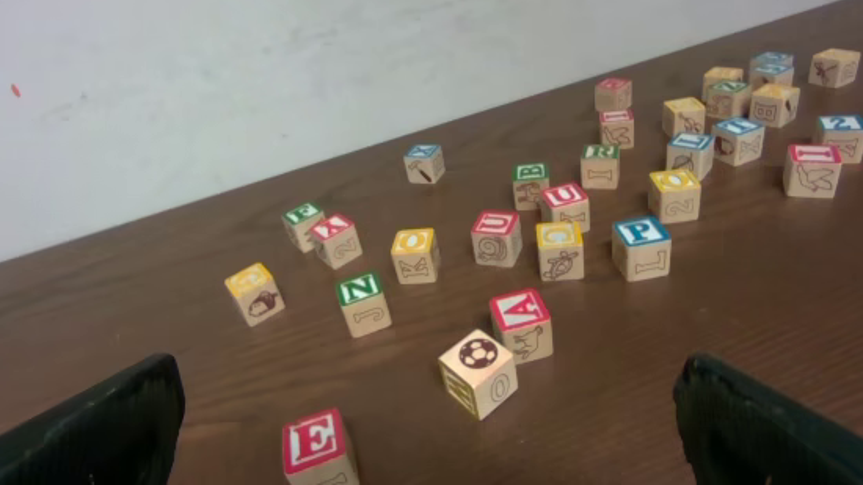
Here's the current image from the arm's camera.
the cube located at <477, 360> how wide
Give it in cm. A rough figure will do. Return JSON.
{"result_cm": 4}
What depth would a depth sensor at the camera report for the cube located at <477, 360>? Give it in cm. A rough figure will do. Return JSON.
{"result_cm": 28}
